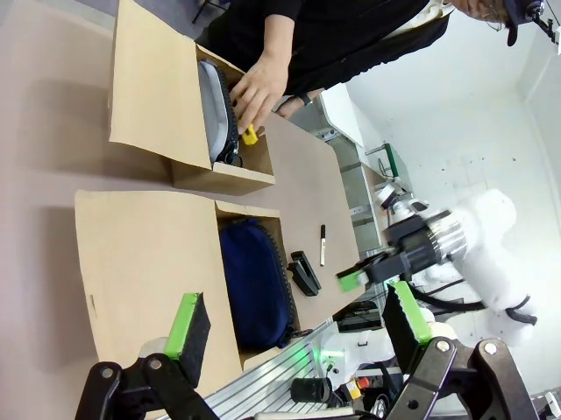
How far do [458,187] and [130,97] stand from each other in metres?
3.460

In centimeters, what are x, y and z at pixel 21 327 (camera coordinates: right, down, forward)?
(-27.3, 11.9, 23.9)

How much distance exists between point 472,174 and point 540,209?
876 millimetres

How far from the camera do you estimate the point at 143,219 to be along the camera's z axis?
32.9cm

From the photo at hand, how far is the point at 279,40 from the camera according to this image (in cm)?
55.1

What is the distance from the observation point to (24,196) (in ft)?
0.907

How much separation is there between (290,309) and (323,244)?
17.98 inches

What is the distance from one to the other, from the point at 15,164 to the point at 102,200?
130mm

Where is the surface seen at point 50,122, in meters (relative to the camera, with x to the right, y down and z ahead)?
(-0.293, -0.118, 0.318)

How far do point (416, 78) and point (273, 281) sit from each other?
2996mm

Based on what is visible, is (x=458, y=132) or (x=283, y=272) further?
(x=458, y=132)

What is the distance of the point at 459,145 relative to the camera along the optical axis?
3080mm

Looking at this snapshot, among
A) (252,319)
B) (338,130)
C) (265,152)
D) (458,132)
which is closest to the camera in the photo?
(252,319)

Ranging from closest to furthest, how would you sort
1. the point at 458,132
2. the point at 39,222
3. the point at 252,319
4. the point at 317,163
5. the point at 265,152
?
the point at 39,222 → the point at 252,319 → the point at 265,152 → the point at 317,163 → the point at 458,132

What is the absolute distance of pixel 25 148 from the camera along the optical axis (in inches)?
11.19

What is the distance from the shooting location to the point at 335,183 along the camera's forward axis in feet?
3.829

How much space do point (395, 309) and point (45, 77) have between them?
1.531 feet

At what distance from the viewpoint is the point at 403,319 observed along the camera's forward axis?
0.115 m

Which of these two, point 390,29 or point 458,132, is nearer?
point 390,29

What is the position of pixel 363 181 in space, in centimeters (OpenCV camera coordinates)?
(61.7, -24.6, 230.2)

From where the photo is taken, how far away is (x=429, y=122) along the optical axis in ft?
10.760

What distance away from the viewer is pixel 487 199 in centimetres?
45.9

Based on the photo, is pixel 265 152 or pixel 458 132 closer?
pixel 265 152
